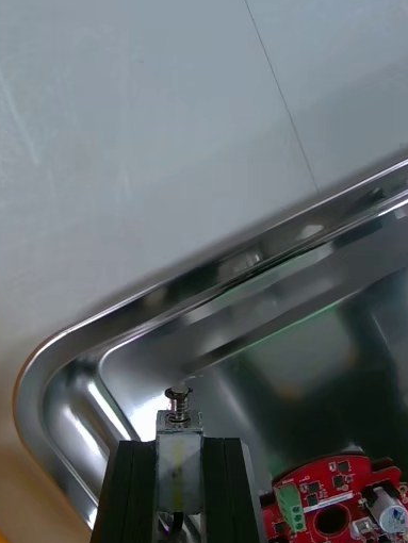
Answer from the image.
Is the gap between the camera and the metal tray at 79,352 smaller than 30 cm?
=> yes
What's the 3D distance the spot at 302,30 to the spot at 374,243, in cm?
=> ~9.7 cm
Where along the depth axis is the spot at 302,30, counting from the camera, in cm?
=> ~16.1 cm
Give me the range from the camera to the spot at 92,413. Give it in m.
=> ~0.193 m
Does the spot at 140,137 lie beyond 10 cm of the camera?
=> yes
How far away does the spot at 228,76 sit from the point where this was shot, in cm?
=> ~16.2 cm
